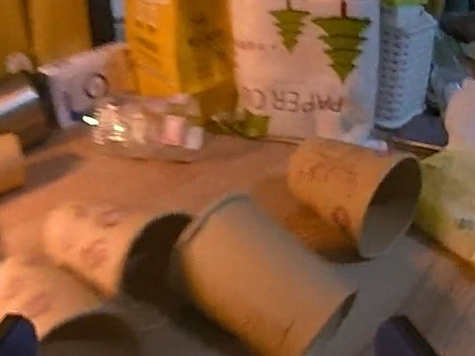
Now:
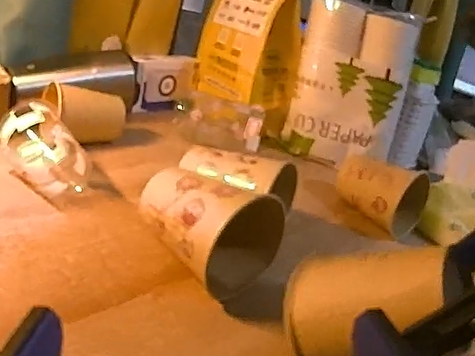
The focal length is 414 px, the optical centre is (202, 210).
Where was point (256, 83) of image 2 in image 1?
[183, 61]
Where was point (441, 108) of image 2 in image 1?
[445, 28]
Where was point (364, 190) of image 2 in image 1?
[320, 196]
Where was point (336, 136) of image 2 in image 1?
[296, 106]
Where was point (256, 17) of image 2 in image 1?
out of view
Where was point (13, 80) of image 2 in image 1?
out of view
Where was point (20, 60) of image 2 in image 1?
out of view
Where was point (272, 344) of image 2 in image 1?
out of view
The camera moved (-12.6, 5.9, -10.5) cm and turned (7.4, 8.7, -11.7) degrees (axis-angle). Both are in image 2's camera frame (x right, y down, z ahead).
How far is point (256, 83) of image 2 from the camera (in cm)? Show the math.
In image 1: (183, 61)
Lens distortion: too large to triangulate
Estimated depth ≈ 52.2 cm
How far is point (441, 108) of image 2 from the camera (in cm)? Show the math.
In image 1: (445, 28)
Lens distortion: too large to triangulate
Estimated depth ≈ 61.5 cm
